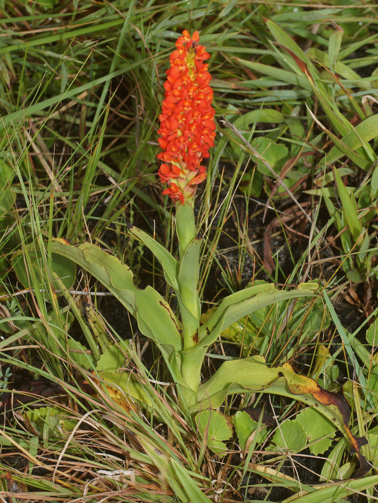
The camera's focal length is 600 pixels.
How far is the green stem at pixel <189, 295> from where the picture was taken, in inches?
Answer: 16
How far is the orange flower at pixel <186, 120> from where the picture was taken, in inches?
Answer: 14
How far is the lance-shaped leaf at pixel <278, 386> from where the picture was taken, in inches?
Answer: 16
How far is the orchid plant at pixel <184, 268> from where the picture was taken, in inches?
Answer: 15
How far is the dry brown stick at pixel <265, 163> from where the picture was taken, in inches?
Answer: 19
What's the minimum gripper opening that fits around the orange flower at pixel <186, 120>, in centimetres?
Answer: 3
